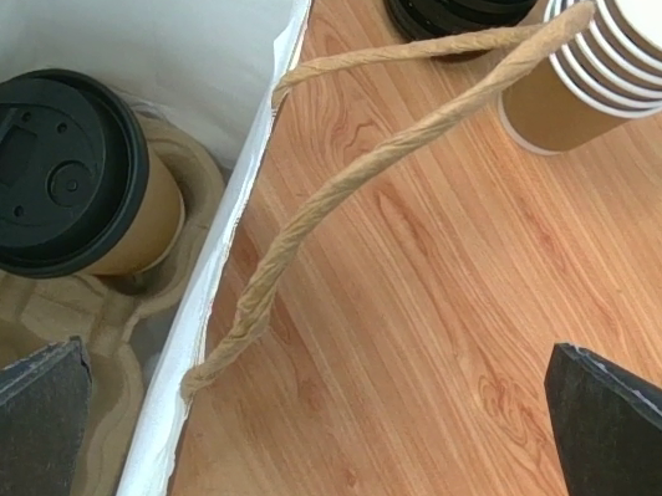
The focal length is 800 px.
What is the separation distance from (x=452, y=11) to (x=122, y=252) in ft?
0.776

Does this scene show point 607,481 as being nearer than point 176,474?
Yes

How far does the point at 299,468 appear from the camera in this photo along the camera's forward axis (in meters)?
0.435

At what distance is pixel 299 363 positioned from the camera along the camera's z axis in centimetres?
45.0

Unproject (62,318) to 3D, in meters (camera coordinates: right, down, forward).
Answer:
(-0.133, 0.035, 0.395)

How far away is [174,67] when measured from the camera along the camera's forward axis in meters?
0.357

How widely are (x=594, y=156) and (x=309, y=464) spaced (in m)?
0.274

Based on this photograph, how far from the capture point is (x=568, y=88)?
1.413 ft

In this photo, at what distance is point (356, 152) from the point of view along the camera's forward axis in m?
0.493

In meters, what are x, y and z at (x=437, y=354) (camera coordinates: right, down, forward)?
(0.062, 0.063, 0.470)

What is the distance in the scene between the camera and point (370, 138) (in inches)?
19.57

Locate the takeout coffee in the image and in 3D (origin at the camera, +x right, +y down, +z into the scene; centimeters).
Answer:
(49,179), at (-11.3, -2.7, 32.0)

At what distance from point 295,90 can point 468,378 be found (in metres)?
0.203

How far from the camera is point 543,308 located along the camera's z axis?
49.4 cm

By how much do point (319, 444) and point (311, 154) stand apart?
170 mm

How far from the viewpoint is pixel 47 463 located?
0.126 metres

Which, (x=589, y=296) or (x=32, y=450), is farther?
(x=589, y=296)

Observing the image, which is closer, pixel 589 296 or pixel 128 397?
pixel 128 397
